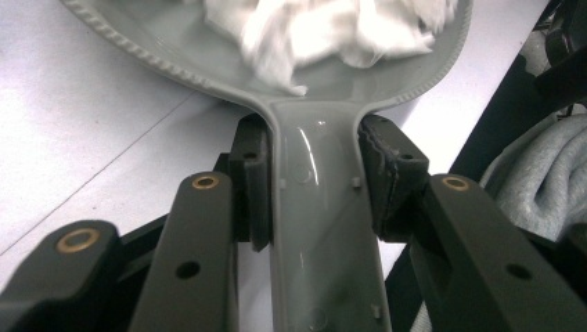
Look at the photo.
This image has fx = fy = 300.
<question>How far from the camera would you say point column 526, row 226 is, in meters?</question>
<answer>0.198</answer>
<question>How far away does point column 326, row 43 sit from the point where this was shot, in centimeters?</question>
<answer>11.3</answer>
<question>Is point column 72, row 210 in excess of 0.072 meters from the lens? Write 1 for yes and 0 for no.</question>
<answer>1</answer>
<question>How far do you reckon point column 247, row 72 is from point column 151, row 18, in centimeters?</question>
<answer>3.6</answer>
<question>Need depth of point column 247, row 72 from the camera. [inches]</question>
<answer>4.2</answer>
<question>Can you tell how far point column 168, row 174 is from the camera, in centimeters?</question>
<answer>10.3</answer>
